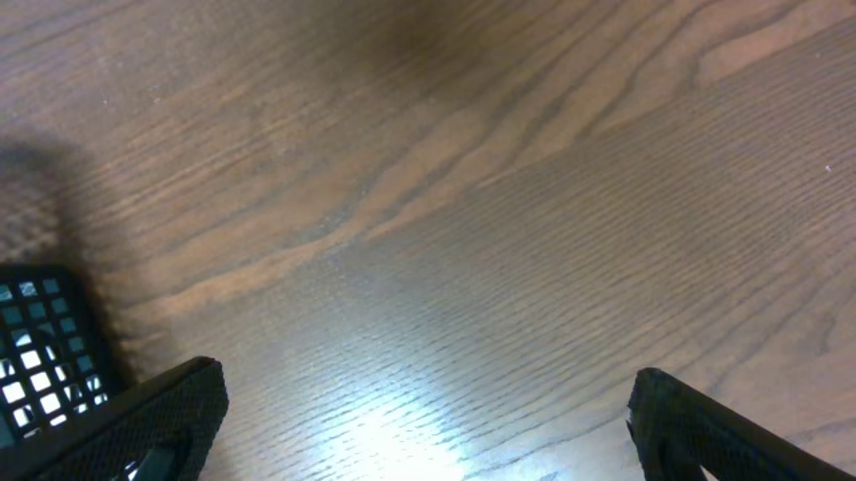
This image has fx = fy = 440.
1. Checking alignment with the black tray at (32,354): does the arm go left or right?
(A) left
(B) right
A
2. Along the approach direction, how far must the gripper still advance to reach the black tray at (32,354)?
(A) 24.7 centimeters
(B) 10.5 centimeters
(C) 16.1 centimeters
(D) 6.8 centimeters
B
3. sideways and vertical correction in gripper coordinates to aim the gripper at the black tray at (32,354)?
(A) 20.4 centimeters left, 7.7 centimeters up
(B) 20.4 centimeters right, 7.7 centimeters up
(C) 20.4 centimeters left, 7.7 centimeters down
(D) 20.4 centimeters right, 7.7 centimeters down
C
